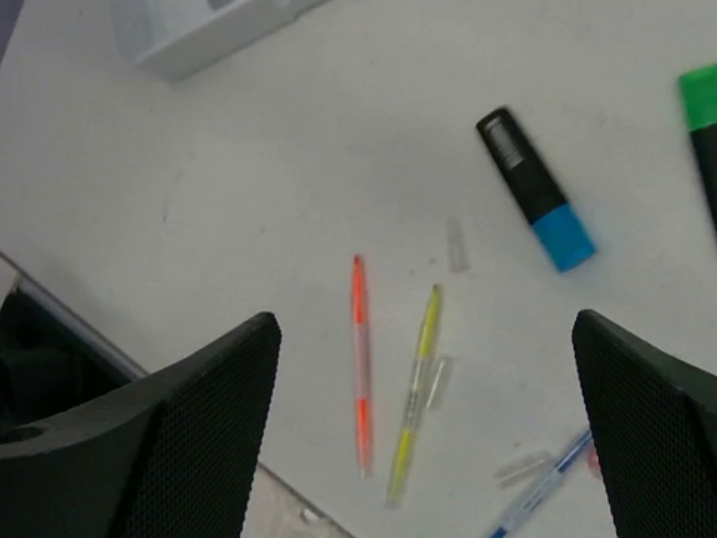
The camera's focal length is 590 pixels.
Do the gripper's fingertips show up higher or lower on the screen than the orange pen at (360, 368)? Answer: The gripper's fingertips are higher in the 2D image.
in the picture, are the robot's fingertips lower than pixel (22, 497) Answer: No.
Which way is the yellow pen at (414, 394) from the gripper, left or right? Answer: I'm going with left.
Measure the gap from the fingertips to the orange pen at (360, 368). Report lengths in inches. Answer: Roughly 9.8 inches.
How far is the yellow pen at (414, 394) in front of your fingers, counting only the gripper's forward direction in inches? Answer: Around 3.2 inches forward.
